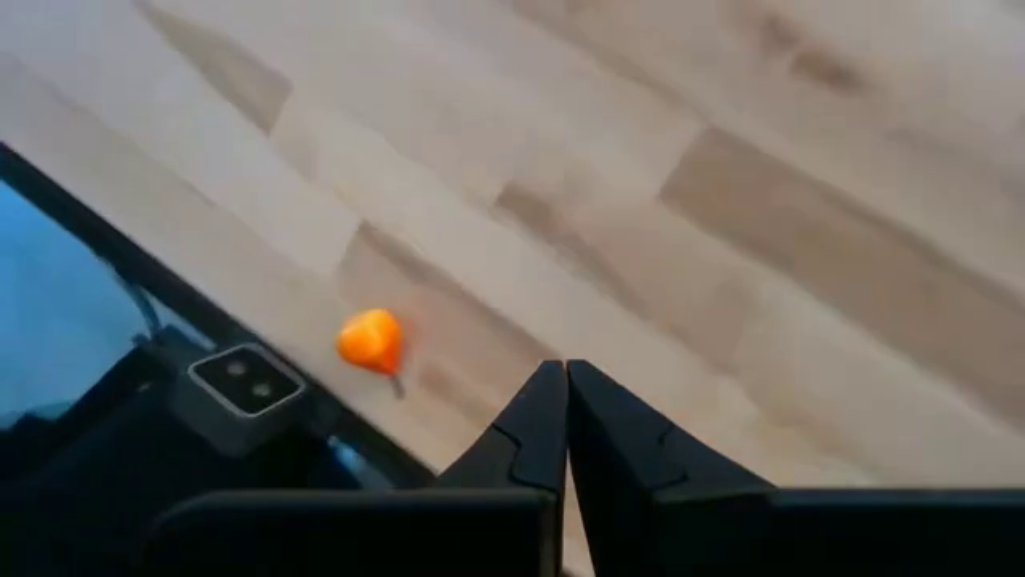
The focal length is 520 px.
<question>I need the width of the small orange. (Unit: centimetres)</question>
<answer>Roughly 3.0 cm</answer>
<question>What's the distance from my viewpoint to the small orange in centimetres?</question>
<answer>Roughly 25.2 cm</answer>
